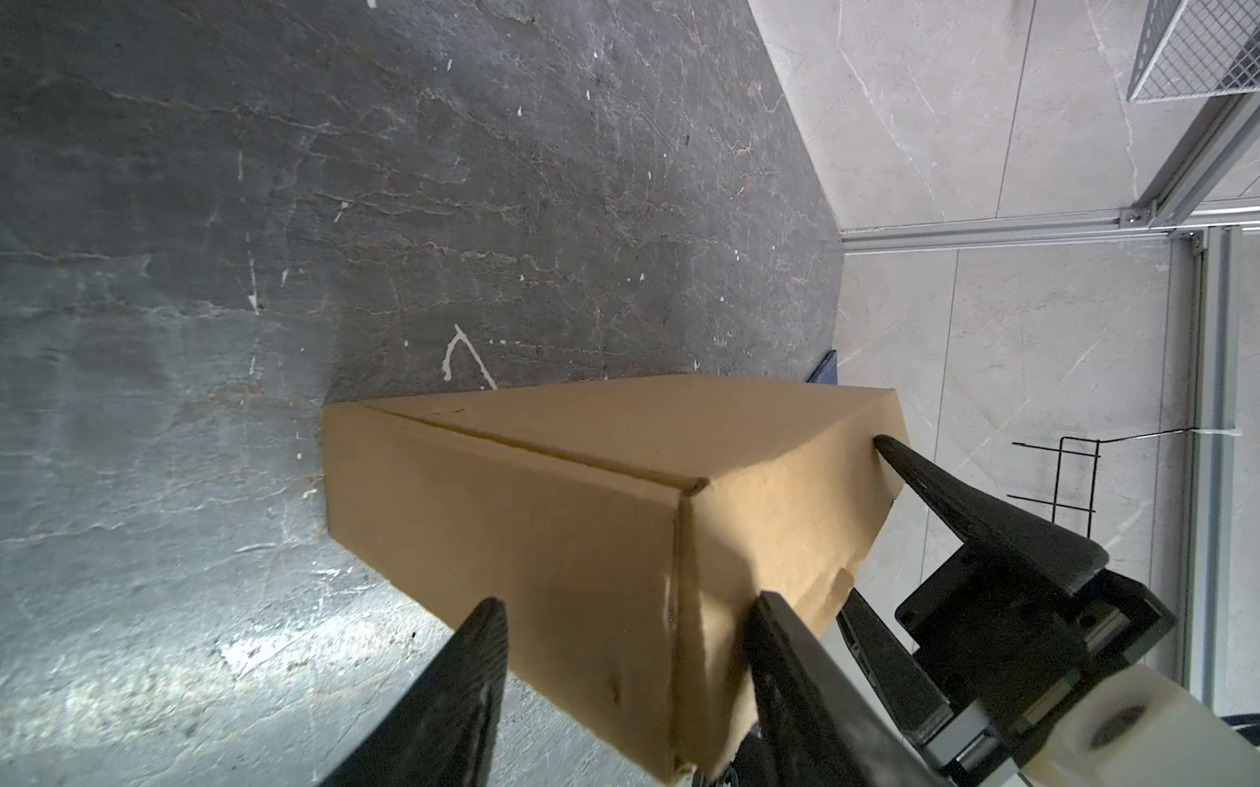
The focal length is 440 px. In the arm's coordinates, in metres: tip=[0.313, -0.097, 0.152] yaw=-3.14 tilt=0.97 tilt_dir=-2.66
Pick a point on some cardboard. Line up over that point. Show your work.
Cardboard: pixel (623, 504)
Where the gripper would land: (625, 628)
Gap right in the image: about -0.010 m
Gap up in the image: about 0.030 m
Image right, in the arm's axes = (cos(yaw), sin(yaw)) = (cos(-3.14), sin(-3.14)) = (-1.000, -0.002)
Image up, in the arm's axes = (-sin(yaw), cos(yaw)) = (0.002, -1.000)
Move = gap right * image right + gap up * image up = -0.010 * (-1.000, -0.002) + 0.030 * (0.002, -1.000) = (0.010, -0.030) m
Target = tip + move = (0.313, -0.097) + (0.010, -0.030) = (0.323, -0.127) m
Length of the move = sqrt(0.010^2 + (-0.030)^2) = 0.032 m
Already lined up (within 0.02 m)? 0.032 >= 0.02, so no
